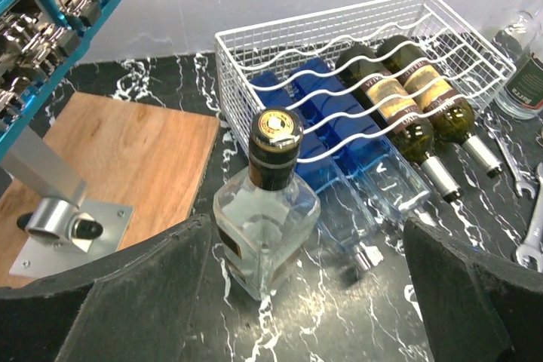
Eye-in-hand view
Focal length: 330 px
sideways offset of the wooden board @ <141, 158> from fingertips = Left: 23.2 centimeters
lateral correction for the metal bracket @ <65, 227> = Left: 25.0 centimeters
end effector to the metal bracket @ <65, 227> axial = 9.6 centimeters
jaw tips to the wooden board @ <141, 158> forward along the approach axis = 23.2 centimeters
